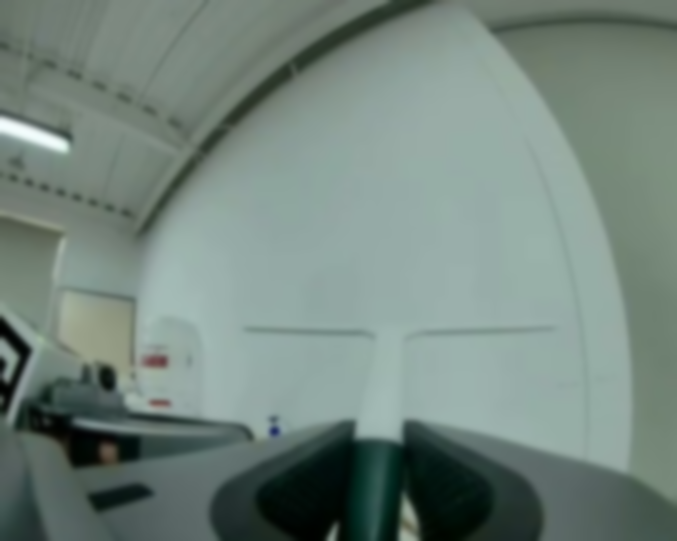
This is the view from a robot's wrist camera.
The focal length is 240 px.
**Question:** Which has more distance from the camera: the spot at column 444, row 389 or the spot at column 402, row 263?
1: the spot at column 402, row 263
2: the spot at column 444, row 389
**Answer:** 1

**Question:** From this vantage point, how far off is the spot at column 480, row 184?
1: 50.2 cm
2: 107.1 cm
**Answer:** 1

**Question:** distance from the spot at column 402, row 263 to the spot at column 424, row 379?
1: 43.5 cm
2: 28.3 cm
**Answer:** 2

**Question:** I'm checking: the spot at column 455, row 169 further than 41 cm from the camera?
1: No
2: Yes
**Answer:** 2

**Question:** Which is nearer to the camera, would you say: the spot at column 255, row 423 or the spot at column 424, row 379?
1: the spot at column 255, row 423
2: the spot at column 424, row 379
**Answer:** 2

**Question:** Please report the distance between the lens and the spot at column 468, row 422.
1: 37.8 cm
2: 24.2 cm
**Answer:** 1

